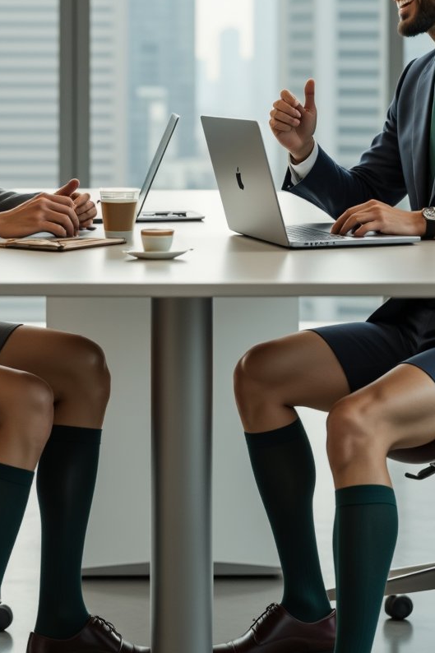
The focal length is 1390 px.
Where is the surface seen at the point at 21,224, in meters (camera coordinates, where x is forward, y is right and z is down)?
(2.46, -0.35, -0.18)

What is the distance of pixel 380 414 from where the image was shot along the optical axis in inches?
90.9

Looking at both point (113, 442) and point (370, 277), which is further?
point (113, 442)

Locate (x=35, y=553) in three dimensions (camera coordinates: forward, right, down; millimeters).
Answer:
(3377, -435, 541)

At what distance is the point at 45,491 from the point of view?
2.55 meters

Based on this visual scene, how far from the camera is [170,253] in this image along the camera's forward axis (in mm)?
2274

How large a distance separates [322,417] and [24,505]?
2.52 m

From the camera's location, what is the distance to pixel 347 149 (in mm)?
5962

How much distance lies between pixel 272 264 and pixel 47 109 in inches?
147

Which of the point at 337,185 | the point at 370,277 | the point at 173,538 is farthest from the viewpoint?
the point at 337,185

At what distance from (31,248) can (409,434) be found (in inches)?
28.1

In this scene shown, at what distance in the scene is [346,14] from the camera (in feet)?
19.1

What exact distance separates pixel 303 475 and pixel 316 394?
6.0 inches

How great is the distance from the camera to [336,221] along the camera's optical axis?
2.53 meters

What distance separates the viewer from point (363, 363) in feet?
8.75

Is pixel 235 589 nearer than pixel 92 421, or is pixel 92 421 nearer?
pixel 92 421

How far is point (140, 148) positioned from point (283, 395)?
3.38 meters

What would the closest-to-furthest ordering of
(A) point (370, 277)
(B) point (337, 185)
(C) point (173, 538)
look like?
(A) point (370, 277)
(C) point (173, 538)
(B) point (337, 185)

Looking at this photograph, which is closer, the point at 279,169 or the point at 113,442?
the point at 113,442

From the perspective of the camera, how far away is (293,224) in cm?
276

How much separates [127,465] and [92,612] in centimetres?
34

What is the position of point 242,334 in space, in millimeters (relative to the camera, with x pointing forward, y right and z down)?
(3175, 57, 17)

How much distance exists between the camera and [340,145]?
5956mm
